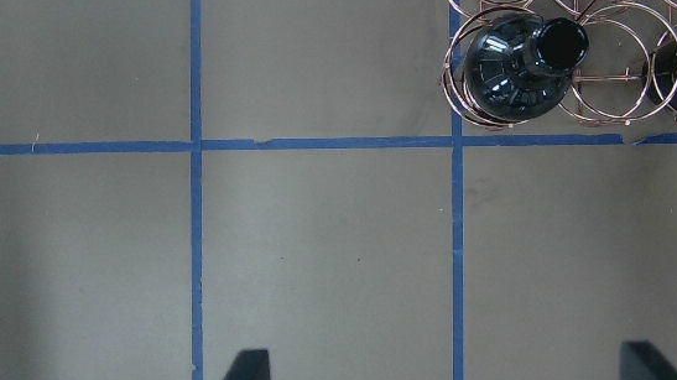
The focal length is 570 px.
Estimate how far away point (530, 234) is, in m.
0.533
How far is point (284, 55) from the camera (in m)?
0.536
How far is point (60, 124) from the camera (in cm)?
53.8
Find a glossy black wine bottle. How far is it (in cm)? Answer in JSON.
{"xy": [524, 58], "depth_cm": 30.5}
